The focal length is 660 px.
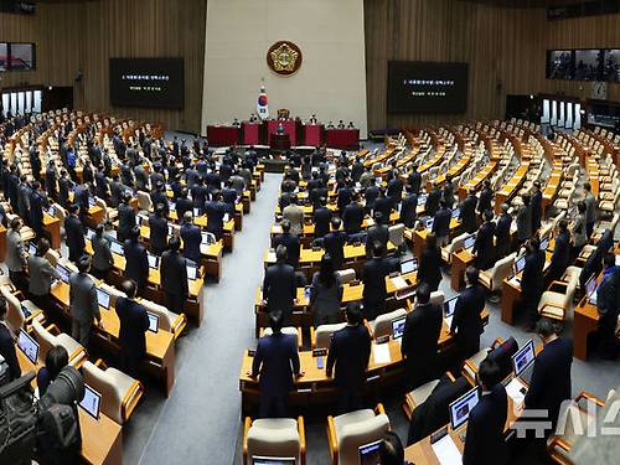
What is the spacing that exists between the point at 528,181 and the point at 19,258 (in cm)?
1295

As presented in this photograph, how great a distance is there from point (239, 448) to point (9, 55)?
106ft

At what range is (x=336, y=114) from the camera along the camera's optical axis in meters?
31.6

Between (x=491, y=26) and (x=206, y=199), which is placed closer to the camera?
(x=206, y=199)

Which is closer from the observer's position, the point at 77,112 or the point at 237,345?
the point at 237,345

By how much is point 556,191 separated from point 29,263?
1229 cm

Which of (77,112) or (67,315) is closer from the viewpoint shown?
(67,315)

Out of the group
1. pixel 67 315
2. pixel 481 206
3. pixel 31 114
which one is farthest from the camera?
pixel 31 114

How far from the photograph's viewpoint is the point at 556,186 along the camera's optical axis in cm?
1654

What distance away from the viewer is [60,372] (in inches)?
192

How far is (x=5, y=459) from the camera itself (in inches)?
120

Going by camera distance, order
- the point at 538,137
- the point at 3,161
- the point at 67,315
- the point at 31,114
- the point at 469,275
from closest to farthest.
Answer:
the point at 469,275, the point at 67,315, the point at 3,161, the point at 538,137, the point at 31,114

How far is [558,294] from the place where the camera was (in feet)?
30.4

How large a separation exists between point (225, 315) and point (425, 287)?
13.5 feet

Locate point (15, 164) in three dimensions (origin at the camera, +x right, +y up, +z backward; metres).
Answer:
(-7.36, 1.70, -16.49)

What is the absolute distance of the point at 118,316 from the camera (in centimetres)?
745

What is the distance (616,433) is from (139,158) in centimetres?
1912

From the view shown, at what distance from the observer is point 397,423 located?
687cm

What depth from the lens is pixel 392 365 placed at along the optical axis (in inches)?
277

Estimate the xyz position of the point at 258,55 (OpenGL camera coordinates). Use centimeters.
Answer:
(-242, 833, -3121)

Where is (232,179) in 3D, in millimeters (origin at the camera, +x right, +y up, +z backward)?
(-1911, 1315, -16361)

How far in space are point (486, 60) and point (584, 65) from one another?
4.83 m

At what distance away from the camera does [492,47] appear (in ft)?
111
